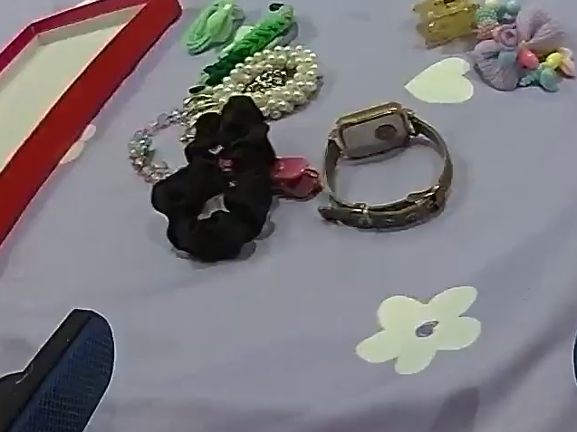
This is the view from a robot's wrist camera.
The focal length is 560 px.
If I want to set a napkin beside the black scrunchie on the side away from the watch, which side of the black scrunchie is that in the image, right or left? left
If something were placed exactly halfway between the watch and the black scrunchie, would it appear to the right of the watch? no
